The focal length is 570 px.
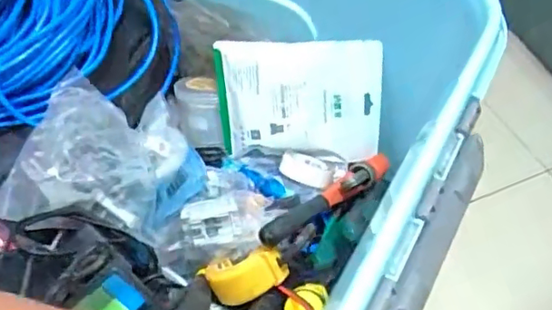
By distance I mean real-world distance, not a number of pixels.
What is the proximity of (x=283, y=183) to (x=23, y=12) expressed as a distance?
0.28 meters

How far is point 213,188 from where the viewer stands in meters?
0.52

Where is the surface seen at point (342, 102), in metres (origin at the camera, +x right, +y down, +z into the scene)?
(0.066, -0.052, 0.567)

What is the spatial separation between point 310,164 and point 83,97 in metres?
0.23

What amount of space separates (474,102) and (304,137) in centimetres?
22.8

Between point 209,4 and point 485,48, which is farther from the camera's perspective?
point 209,4

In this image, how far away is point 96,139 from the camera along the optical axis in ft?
1.54

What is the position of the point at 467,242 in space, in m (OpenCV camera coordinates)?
(0.305, 0.140, 0.910)

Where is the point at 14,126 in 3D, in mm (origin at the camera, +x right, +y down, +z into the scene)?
(-234, -26, 510)

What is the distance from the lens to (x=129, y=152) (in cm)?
48.7

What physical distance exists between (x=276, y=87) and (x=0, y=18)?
0.25 meters

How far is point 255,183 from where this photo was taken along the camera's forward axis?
555mm

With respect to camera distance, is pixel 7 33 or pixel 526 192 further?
pixel 526 192

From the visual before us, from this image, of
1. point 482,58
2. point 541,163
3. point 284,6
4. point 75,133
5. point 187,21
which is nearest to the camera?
point 482,58

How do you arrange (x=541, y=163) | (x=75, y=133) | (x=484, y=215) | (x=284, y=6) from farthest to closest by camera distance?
(x=484, y=215) → (x=541, y=163) → (x=284, y=6) → (x=75, y=133)

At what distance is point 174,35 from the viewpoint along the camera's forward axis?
0.63 metres

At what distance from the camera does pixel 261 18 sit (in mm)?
568

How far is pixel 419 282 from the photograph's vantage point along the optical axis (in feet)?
1.09

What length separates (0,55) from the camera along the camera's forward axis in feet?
1.59

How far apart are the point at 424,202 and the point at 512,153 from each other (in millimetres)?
554

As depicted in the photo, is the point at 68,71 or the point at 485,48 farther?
the point at 68,71

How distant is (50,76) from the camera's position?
0.51 meters

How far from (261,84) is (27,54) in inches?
8.38
